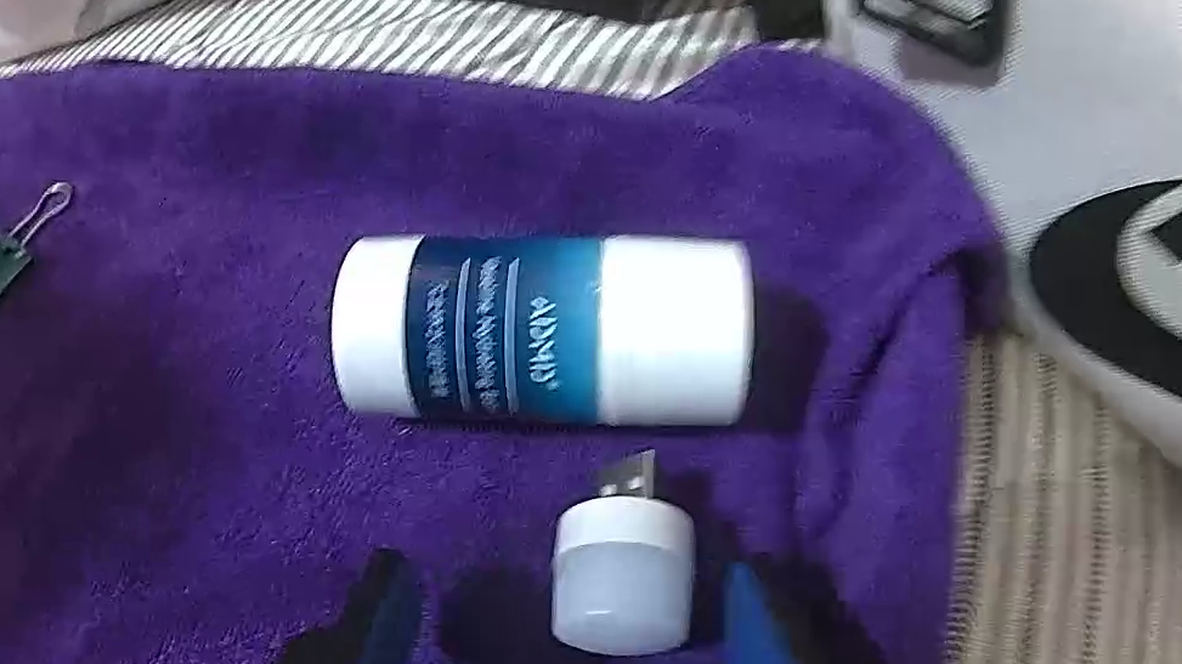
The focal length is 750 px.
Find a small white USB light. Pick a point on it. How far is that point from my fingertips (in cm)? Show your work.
Where the fingertips would meet: pixel (579, 584), depth ≈ 12.9 cm
Small white USB light: pixel (626, 579), depth ≈ 11.5 cm
Ahead = object depth − fingertip depth = 11.5 − 12.9 = -1.4 cm
Right of the fingertips ≈ 0.7 cm
Down from the fingertips ≈ -0.5 cm
Distance = √(ahead² + right² + down²) = √((-1.4)² + 0.7² + (-0.5)²) = 1.6 cm
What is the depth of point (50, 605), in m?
0.133
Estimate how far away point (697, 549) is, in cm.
13.7
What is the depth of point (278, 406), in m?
0.159
